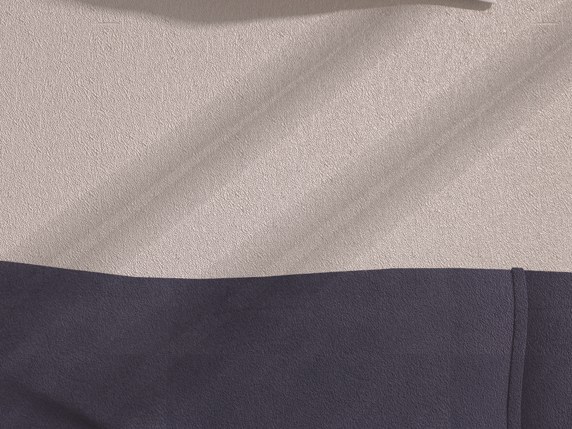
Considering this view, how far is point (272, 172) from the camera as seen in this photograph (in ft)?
2.96

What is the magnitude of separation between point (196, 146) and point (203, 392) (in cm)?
44

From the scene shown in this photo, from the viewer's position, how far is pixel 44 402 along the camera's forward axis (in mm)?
869

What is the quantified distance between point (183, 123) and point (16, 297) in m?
0.43

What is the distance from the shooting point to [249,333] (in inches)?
34.8

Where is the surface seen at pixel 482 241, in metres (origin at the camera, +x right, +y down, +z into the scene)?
(0.36, 0.05, 0.90)

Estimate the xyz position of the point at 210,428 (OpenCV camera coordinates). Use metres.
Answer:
(-0.13, 0.38, 0.87)

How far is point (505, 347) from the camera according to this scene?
34.7 inches

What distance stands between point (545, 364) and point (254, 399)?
520mm

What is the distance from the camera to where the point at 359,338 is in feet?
2.89

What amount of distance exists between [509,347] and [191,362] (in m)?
0.56

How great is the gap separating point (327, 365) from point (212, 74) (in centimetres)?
56

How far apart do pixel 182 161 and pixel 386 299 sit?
0.44m

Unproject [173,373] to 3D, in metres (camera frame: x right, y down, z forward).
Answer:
(-0.20, 0.28, 0.87)

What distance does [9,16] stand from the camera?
2.96 feet

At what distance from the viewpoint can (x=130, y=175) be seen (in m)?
0.90

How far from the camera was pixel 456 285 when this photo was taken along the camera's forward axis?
89cm

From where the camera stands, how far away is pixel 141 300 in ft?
2.92
